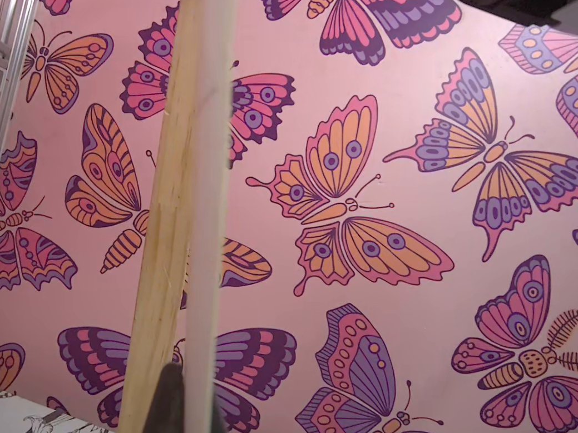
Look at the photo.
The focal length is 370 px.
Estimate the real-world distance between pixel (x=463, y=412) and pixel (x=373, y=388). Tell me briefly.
That's roughly 10.9 cm.

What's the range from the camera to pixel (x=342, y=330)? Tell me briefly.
Approximately 53.8 cm.

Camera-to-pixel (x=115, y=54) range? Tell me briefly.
Estimated at 46.7 cm.

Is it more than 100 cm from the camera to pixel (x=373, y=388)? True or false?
false

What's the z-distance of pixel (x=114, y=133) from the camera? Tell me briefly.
The camera is 47.4 cm from pixel (x=114, y=133).

